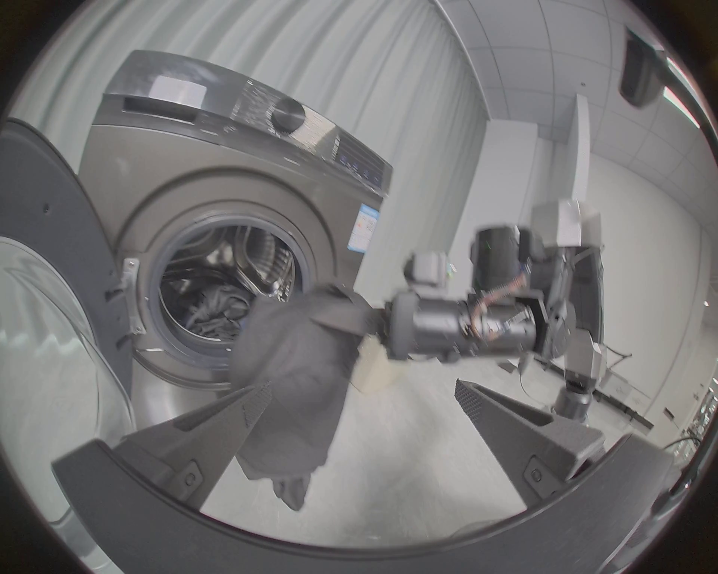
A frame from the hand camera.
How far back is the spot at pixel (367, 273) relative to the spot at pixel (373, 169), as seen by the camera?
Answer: 1047 mm.
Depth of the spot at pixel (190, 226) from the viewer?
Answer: 230 mm.
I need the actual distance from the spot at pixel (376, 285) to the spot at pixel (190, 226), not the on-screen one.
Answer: 1430 mm.
